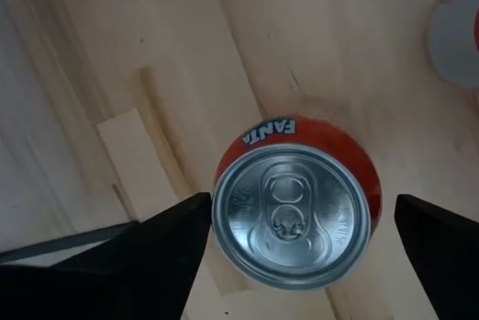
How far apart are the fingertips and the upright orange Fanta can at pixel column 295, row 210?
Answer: 13 mm
